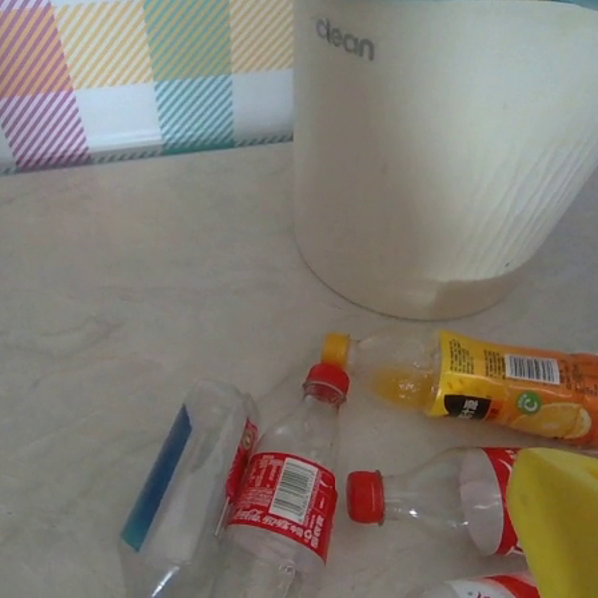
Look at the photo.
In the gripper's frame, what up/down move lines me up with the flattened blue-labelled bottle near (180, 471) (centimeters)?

17.4 centimeters down.

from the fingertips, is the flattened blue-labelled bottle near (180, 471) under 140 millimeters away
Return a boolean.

False

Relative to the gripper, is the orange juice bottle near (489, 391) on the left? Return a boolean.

False

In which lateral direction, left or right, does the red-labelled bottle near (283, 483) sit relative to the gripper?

Right.

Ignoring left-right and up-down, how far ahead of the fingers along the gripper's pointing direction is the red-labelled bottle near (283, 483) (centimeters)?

14.9 centimeters.

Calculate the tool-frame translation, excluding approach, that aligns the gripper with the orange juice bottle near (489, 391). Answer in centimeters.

16.5 centimeters right and 14.9 centimeters down.

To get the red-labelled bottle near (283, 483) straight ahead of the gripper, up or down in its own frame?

Down.

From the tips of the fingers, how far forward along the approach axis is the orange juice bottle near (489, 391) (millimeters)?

213 millimeters.

